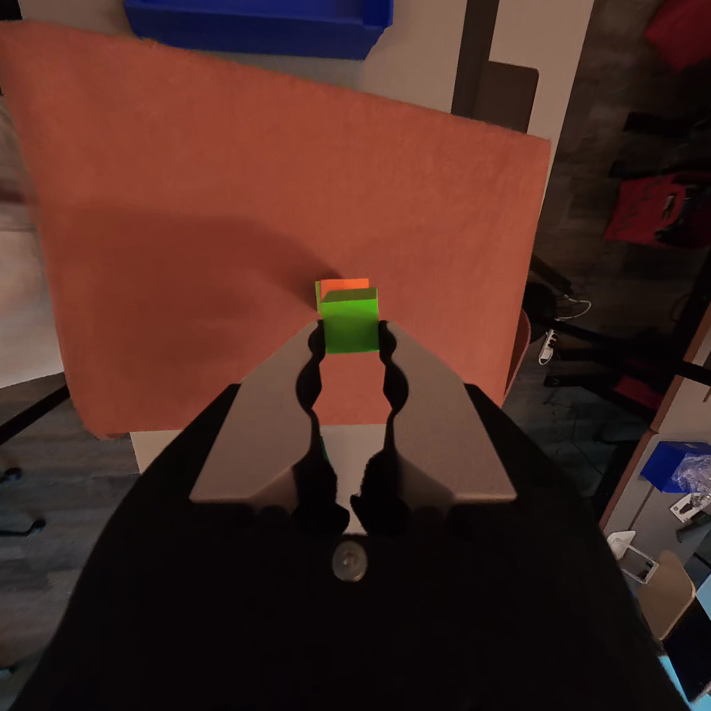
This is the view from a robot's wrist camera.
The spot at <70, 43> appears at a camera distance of 17.6 centimeters.
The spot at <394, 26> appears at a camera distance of 41.7 centimeters.
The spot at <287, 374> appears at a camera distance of 9.8 centimeters.
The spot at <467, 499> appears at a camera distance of 6.2 centimeters.
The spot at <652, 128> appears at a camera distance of 149.0 centimeters.
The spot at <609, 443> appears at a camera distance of 228.0 centimeters.
